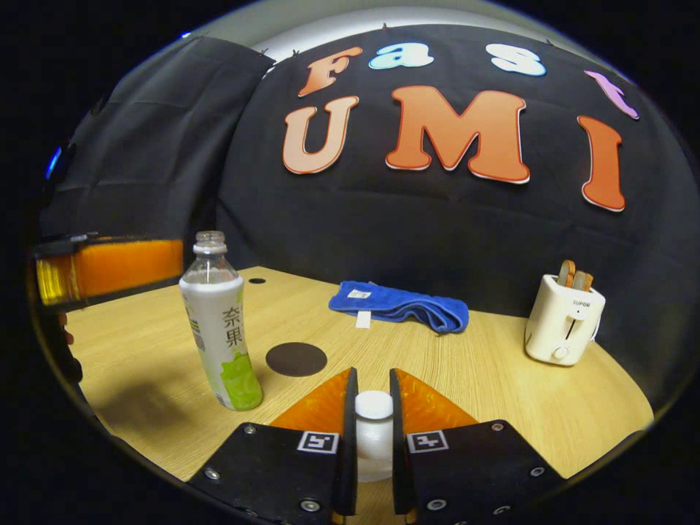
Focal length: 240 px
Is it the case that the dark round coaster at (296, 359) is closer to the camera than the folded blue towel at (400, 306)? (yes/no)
Yes.
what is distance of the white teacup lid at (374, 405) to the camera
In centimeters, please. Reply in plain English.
About 10.0 cm.
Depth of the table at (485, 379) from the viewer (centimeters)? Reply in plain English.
The depth is 25.5 cm.
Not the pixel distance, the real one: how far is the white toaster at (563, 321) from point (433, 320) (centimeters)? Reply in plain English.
Just about 25.8 cm.
